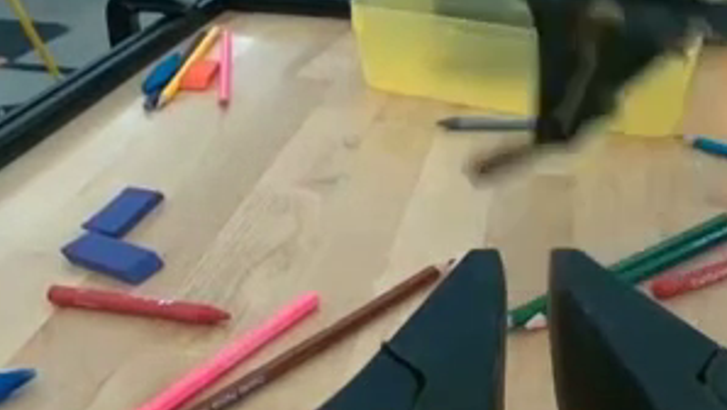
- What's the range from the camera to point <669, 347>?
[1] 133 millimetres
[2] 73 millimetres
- [2]
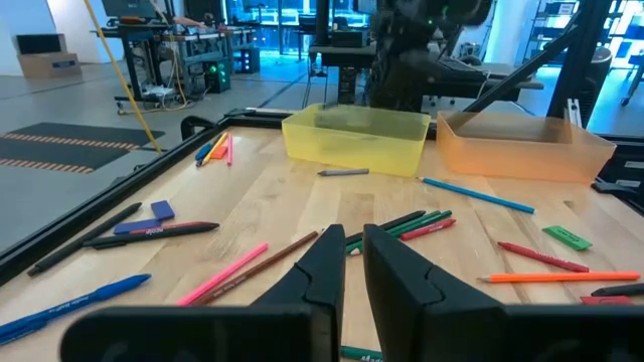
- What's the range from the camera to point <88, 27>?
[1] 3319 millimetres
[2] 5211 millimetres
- [2]
